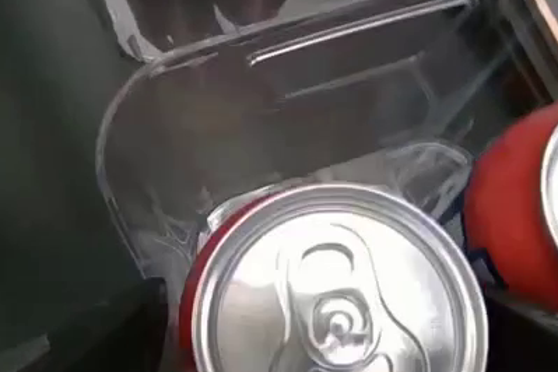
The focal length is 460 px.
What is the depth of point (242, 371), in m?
0.079
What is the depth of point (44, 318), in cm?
20.6
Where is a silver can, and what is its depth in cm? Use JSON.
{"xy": [336, 301], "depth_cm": 8.3}
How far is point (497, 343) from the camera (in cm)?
8.9
